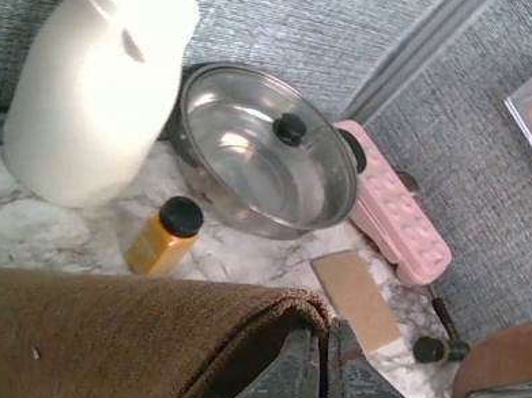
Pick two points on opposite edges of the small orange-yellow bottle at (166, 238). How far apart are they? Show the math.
Actual span: about 4.9 cm
Opposite edges: (146, 223), (184, 253)
Span in pixels = sqrt((184 - 146)^2 + (253 - 223)^2) = 48 px
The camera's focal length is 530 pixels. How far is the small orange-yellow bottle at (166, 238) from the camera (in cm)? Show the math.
Depth = focal length * actual span / span in pixels = 530 * 4.9 / 48 = 54.1 cm
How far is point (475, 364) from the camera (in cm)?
72.6
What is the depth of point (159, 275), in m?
0.583
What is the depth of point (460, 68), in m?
0.872
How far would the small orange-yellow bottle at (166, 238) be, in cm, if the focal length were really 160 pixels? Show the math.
Depth = focal length * actual span / span in pixels = 160 * 4.9 / 48 = 16.3 cm
